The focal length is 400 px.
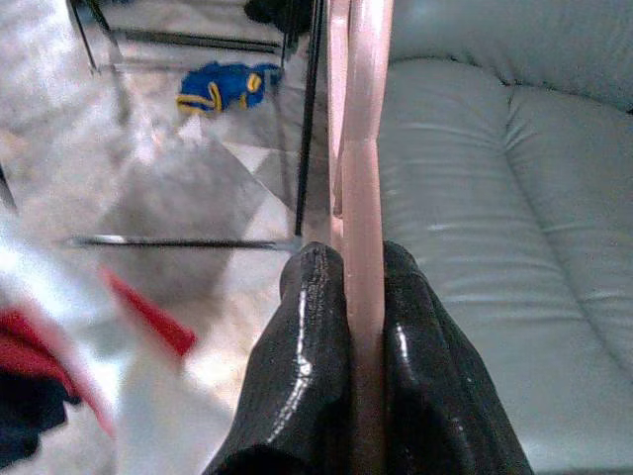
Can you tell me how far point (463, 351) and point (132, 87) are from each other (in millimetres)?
1184

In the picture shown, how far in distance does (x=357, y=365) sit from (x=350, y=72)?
4.9 centimetres

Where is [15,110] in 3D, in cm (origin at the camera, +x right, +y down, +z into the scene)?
(-72.3, -30.1, 95.3)

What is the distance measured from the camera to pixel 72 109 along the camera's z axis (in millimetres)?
977

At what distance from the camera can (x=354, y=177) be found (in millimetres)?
70

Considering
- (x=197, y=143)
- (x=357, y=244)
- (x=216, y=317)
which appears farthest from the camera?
(x=197, y=143)

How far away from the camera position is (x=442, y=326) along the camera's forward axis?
0.063 metres

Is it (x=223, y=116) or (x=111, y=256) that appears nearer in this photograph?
(x=111, y=256)

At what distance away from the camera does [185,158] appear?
93.2 centimetres

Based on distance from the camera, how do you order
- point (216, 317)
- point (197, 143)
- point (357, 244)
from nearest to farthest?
point (357, 244)
point (216, 317)
point (197, 143)

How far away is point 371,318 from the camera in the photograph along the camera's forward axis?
0.064m

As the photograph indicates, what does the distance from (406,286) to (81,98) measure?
3.844 ft

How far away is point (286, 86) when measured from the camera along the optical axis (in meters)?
1.100

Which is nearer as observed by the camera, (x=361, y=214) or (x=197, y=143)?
(x=361, y=214)

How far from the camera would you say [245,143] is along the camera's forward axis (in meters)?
0.987

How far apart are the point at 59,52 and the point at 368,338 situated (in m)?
1.365

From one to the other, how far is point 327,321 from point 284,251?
0.760 m

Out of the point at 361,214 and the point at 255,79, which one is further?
the point at 255,79

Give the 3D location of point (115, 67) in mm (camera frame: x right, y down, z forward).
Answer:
(-549, -458, 1082)

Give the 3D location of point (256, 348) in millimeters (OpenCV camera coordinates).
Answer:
(-9, 18, 63)

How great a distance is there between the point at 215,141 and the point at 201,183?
0.459 feet

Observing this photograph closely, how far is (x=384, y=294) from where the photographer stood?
67 mm

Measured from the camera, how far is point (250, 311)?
2.441ft
